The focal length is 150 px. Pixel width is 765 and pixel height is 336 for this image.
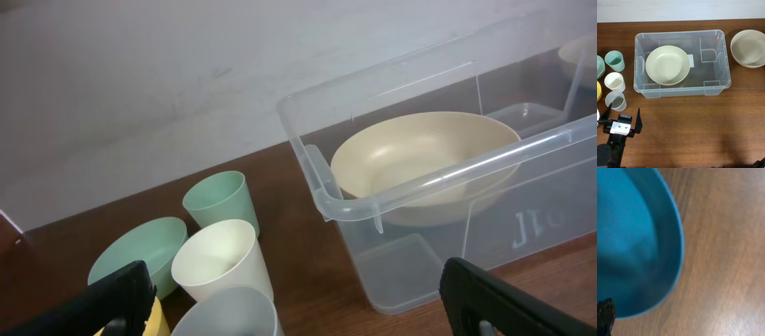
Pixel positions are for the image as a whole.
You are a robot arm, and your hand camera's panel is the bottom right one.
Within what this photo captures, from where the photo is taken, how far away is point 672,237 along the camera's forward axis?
174 millimetres

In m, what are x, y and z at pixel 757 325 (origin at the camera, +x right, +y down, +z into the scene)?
(0.118, 0.113, 0.227)

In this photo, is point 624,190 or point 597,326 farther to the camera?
point 624,190

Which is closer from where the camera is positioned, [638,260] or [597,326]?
[597,326]

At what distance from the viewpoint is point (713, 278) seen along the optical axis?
0.20 meters

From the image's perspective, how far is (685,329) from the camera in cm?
25.1

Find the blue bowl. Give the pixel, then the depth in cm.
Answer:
[601,238], 19.5 cm

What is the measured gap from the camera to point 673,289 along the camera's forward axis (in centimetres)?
21.8

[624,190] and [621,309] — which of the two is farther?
[621,309]

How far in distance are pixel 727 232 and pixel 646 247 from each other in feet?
0.33

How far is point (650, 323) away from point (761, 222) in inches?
8.92

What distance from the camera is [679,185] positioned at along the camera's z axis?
15.8cm

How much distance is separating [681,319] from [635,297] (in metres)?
0.09

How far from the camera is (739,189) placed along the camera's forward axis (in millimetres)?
151

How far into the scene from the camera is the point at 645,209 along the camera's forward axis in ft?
0.57

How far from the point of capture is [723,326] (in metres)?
0.24

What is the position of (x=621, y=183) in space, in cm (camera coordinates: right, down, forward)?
(-6.4, -7.3, 16.4)

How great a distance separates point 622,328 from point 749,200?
283mm
